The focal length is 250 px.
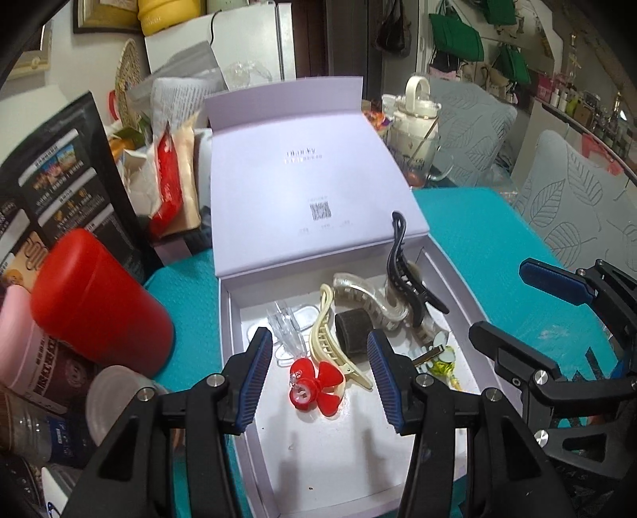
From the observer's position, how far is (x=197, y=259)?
28.9cm

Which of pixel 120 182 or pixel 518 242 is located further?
pixel 518 242

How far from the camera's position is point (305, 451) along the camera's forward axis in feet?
0.540

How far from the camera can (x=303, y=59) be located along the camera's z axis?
2556 mm

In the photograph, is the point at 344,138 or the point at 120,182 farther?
the point at 344,138

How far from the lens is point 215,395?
0.069 metres

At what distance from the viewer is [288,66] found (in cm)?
64.4

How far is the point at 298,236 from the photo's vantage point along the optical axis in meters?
0.229

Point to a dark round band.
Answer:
(352, 330)

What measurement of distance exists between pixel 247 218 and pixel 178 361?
16.9 centimetres

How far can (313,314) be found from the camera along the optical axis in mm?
247

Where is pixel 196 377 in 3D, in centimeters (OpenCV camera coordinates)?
(-12.1, 10.9, 20.8)

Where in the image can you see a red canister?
(95,295)

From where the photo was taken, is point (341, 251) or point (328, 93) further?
point (328, 93)

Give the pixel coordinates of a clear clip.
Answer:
(286, 326)

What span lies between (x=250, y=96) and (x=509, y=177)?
1.800m

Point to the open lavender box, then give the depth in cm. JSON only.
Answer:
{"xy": [458, 287], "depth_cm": 21.0}

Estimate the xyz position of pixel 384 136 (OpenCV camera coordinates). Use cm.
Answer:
(11.6, -22.8, 36.5)

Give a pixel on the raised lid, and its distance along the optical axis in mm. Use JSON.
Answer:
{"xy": [302, 159], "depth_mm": 264}

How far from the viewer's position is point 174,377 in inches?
8.11

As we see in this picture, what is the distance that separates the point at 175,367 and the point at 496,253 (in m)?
0.439

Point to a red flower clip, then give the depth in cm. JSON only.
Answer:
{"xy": [316, 388], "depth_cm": 17.3}

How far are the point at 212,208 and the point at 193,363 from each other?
0.539 feet
